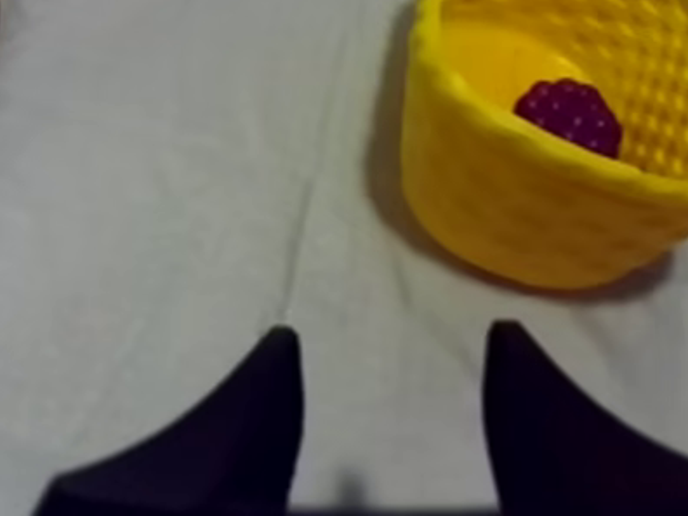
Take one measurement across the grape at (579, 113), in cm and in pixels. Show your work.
True size ≈ 5.6 cm
Edges: (528, 91), (621, 131)
Size in the image = √((621 − 528)² + (131 − 91)²) = 101 px
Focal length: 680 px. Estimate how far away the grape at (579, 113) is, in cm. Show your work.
Depth = focal length × true size ÷ size in the image = 680 × 5.6 ÷ 101 = 37.7 cm
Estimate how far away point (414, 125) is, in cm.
29.2
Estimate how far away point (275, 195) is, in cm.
32.2
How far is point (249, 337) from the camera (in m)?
0.277
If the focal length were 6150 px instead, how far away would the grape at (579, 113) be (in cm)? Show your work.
Depth = focal length × true size ÷ size in the image = 6150 × 5.6 ÷ 101 = 341.0 cm
